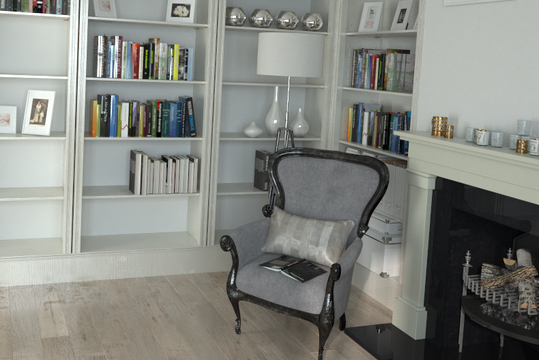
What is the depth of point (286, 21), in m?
4.52
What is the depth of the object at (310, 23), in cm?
466.0
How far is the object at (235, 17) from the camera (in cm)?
445.7
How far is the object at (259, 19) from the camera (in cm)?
452.5
